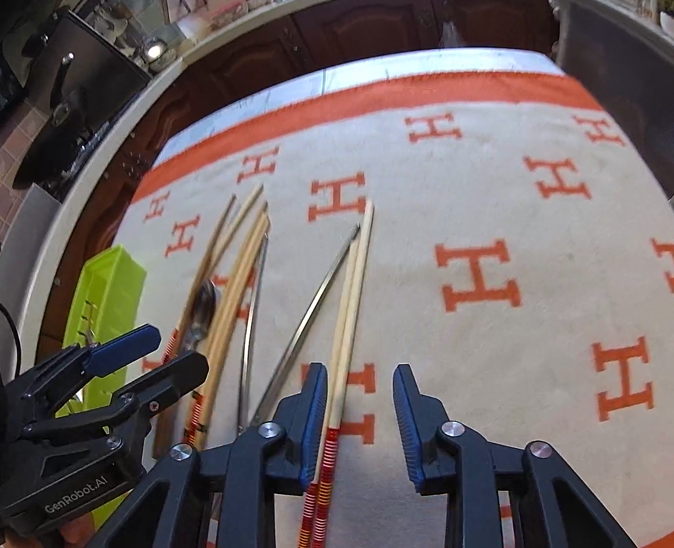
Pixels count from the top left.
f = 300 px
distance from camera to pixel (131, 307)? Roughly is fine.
Its depth is about 258 millimetres.
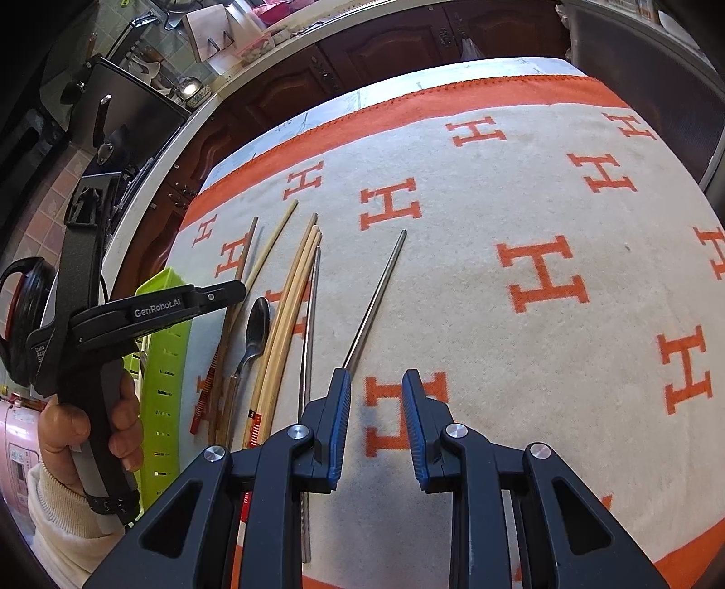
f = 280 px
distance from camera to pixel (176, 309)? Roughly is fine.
Its depth is about 140 millimetres.
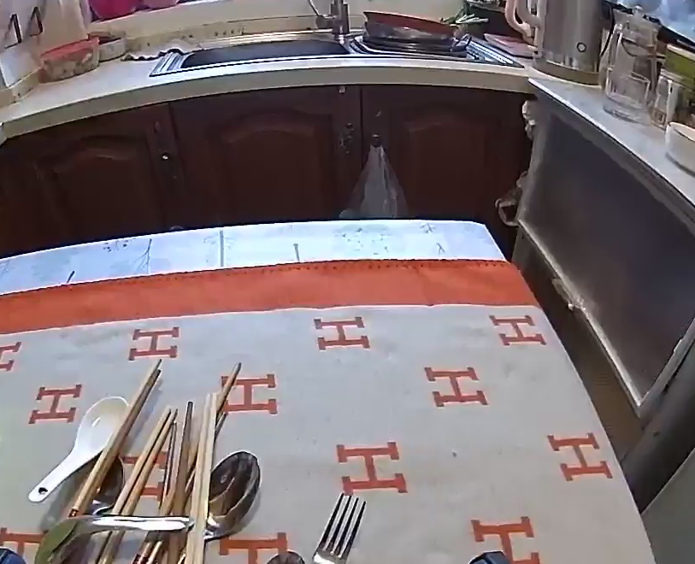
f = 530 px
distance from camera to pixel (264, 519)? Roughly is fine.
Its depth is about 329 millimetres.
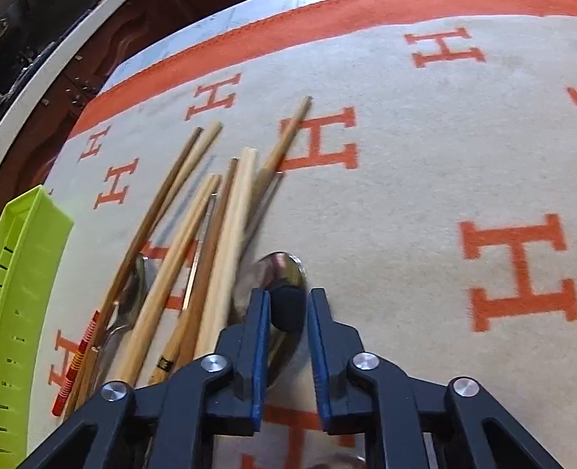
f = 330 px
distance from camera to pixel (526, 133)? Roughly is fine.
Its depth is about 123 millimetres.
